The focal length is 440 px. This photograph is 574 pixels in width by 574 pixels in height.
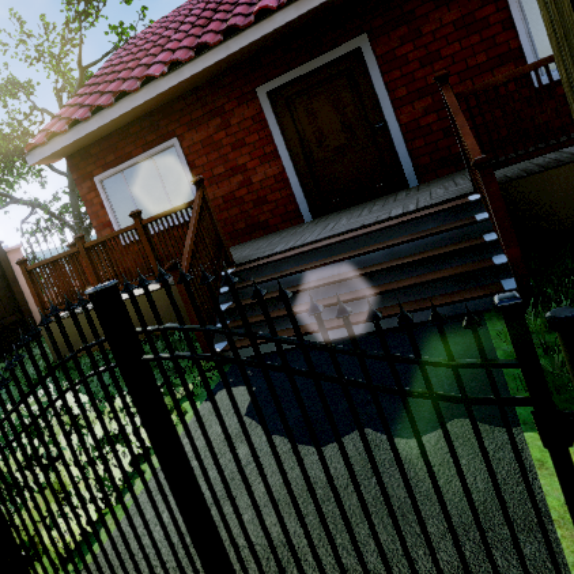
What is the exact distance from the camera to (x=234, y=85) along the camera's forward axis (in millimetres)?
6522

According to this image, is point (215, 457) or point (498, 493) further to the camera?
point (215, 457)

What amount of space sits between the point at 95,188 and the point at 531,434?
777cm

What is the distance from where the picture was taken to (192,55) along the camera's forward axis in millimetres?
5887

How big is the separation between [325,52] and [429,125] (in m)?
1.80

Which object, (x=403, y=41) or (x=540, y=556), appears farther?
(x=403, y=41)

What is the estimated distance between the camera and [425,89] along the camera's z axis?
5899 mm

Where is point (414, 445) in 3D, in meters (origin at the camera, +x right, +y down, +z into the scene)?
(0.67, 0.83, 2.57)

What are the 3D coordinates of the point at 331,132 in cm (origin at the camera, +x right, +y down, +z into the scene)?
(65, -236, 647)

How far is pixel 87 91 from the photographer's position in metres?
7.92

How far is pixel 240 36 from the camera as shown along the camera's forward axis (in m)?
5.67

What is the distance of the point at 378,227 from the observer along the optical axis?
451cm

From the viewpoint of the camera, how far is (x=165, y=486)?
297 centimetres

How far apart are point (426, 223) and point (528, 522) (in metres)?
2.90

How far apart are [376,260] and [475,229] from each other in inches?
36.0

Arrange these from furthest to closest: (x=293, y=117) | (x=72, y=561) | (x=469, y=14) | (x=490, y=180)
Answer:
1. (x=293, y=117)
2. (x=469, y=14)
3. (x=490, y=180)
4. (x=72, y=561)

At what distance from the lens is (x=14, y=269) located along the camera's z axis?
9.12 metres

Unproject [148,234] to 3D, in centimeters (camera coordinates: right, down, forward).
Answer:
(-187, -72, 564)

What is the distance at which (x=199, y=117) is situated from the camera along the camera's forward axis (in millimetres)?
6854

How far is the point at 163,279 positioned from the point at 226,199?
5916 mm

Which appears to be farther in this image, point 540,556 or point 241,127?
point 241,127

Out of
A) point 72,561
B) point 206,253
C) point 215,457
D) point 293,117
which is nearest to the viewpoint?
point 215,457

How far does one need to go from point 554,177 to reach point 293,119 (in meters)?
3.68
